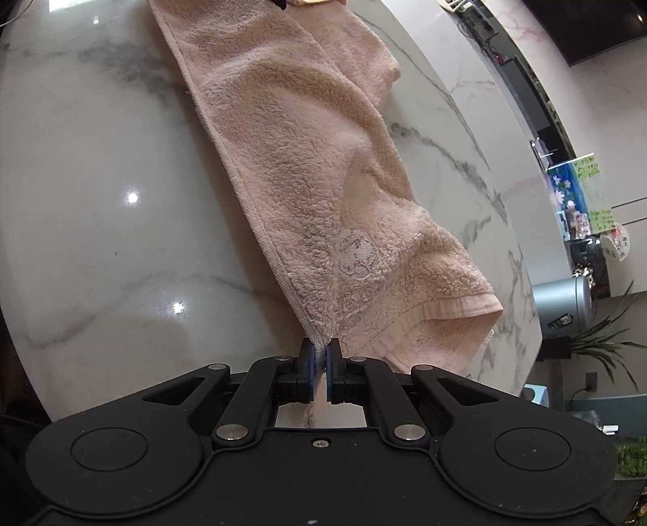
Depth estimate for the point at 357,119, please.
about 0.189 m
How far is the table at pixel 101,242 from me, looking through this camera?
about 0.132 m
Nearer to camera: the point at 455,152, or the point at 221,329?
the point at 221,329
